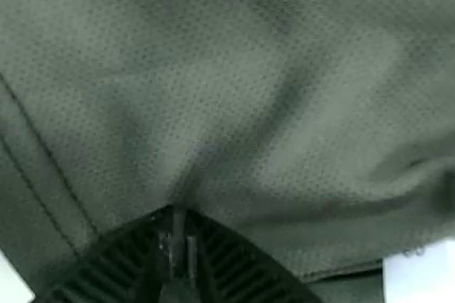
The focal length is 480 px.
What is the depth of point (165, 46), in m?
0.102
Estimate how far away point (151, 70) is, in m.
0.104
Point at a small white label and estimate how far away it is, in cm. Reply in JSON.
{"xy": [405, 279], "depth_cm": 13.4}
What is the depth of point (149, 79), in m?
0.104
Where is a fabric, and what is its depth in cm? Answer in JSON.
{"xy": [310, 71], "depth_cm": 10.4}
